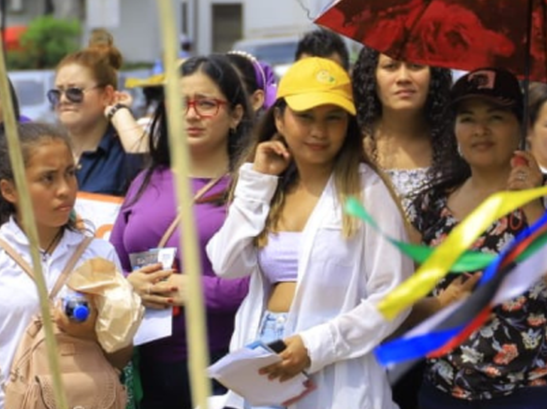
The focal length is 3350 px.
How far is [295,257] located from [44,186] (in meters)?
0.73

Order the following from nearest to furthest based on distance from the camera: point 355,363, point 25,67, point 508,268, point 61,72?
1. point 508,268
2. point 355,363
3. point 61,72
4. point 25,67

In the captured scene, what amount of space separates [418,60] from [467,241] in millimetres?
5431

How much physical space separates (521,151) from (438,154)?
148cm

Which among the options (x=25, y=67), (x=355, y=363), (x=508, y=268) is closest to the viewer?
(x=508, y=268)

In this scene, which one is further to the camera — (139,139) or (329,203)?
(139,139)

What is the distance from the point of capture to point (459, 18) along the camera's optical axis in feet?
31.8

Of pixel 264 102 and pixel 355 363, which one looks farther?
pixel 264 102

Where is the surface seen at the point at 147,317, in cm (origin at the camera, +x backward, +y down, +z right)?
(-928, 31, -35)

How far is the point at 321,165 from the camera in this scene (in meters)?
8.79

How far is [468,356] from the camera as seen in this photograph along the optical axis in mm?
8629

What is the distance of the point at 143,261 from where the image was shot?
9767 mm

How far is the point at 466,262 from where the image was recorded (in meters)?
4.84

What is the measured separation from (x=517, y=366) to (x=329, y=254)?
22.3 inches

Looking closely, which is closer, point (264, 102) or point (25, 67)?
point (264, 102)

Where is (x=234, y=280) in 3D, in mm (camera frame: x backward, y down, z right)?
(-9509, 217, -110)

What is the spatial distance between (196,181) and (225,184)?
20 centimetres

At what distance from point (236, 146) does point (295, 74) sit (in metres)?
1.44

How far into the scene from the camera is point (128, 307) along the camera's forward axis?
28.0ft

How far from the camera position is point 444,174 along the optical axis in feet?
30.6

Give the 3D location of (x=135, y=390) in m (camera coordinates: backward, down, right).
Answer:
(-9.71, 0.54, -0.40)

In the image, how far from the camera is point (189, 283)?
3.64 meters

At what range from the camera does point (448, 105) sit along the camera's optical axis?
978 centimetres
